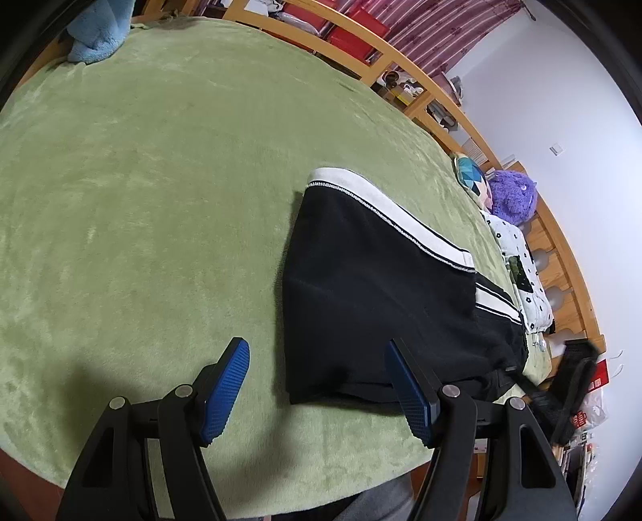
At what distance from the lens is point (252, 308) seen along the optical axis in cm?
18.5

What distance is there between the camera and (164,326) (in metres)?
0.14

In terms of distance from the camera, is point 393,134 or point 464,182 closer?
point 393,134

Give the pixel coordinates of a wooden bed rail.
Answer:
[401, 55]

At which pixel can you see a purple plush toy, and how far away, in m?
(513, 196), 1.029 m

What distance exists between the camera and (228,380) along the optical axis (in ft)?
0.29

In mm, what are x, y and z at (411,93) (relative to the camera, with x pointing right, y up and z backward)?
(714, 1393, -1364)

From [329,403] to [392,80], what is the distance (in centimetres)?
210.6

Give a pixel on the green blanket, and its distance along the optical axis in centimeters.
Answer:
(140, 180), 16.9 centimeters

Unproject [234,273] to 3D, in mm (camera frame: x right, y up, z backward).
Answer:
(-65, 4, -189)

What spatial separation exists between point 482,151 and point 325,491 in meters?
1.64

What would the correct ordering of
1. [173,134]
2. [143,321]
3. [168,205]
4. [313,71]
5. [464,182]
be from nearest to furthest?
[143,321] < [168,205] < [173,134] < [313,71] < [464,182]

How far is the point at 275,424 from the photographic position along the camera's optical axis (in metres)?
0.15

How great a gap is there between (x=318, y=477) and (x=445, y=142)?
147.8 cm

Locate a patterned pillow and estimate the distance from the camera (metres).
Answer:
(474, 180), 0.976 metres

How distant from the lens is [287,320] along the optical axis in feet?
0.62

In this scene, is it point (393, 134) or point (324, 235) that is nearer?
point (324, 235)

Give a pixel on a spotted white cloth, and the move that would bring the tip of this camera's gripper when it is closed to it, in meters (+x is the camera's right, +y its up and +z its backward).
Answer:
(521,273), offset (0.944, 0.064, -0.717)

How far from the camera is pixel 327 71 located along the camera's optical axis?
645mm

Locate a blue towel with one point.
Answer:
[96, 31]

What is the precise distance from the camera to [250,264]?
0.659ft

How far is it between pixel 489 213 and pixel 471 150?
649 mm

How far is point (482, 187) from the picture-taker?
3.286 ft
